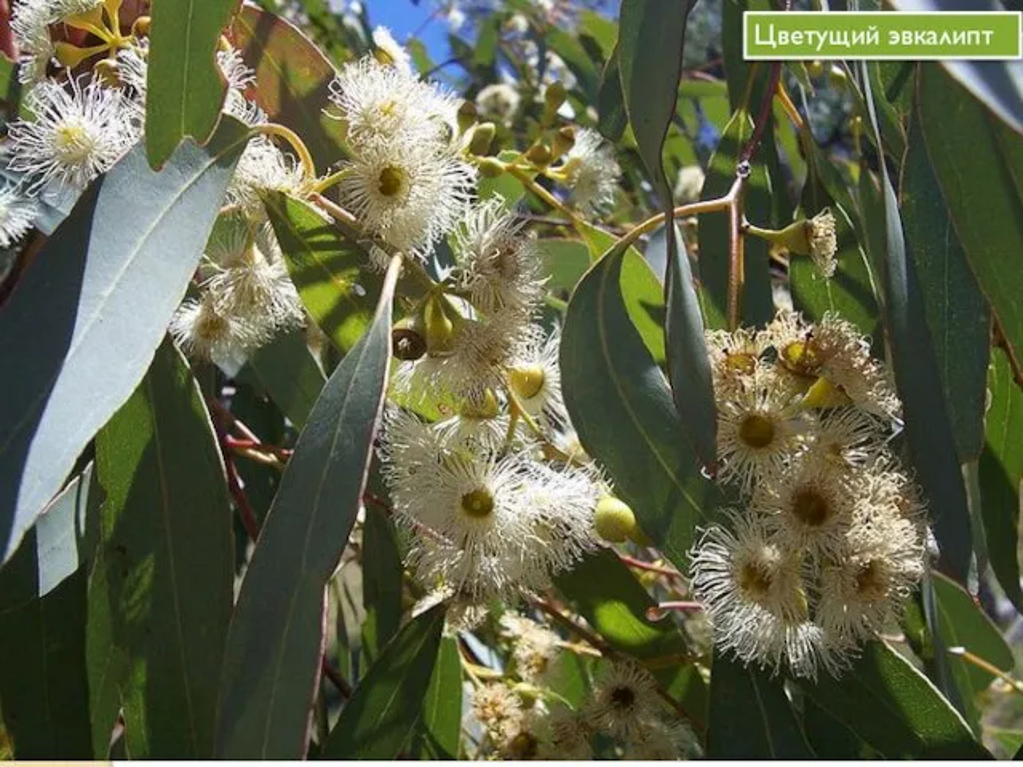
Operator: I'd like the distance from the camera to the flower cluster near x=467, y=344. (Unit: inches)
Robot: 14.0
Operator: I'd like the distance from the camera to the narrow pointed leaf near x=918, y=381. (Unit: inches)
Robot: 13.9
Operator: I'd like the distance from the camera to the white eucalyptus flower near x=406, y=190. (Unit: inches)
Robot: 14.4
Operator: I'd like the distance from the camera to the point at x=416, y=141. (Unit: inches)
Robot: 14.7
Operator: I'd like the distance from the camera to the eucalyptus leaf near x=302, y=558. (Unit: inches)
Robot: 12.7
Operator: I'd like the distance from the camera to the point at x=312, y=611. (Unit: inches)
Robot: 12.4
